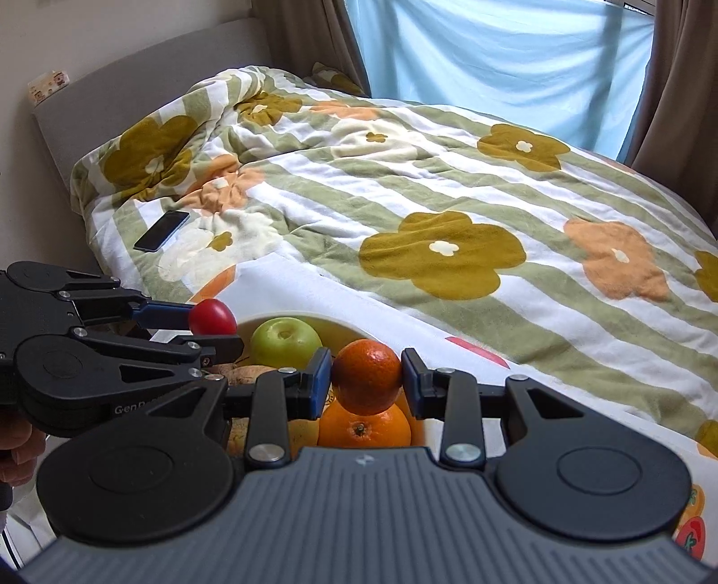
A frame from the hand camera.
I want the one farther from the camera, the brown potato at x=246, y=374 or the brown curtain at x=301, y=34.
The brown curtain
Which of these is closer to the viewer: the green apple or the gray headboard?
The green apple
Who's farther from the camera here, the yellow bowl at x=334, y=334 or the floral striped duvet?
The floral striped duvet
